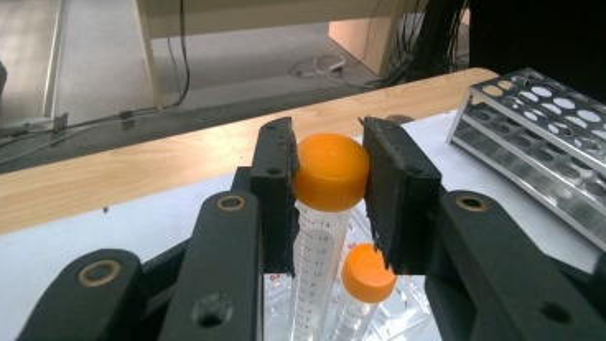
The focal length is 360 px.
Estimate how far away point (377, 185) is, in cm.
9.5
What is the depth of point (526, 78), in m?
0.378
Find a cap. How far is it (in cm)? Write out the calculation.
Pixel: (368, 279)
Edge pixels: (351, 251), (381, 300)
Size in pixels = sqrt((381 - 351)^2 + (300 - 251)^2) = 57 px
Physical size ≈ 2.1 cm
Distance = focal length * physical size / size in pixels = 360 * 2.1 / 57 = 13.3 cm
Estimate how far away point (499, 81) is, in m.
0.369
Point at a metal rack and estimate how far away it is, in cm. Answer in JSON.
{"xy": [557, 140], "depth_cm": 30.0}
